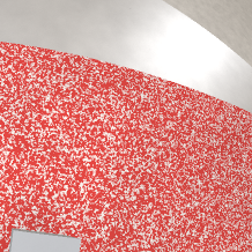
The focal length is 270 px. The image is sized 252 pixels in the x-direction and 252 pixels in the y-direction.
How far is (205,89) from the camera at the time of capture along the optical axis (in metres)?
0.312

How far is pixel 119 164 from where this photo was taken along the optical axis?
9.08 inches

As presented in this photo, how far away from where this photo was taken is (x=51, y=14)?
25.8cm

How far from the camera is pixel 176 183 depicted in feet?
0.821

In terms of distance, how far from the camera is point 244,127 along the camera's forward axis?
323 millimetres

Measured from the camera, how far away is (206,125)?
292 millimetres

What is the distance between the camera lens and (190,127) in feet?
0.919

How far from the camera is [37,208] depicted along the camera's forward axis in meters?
0.189

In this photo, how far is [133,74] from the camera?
271 mm
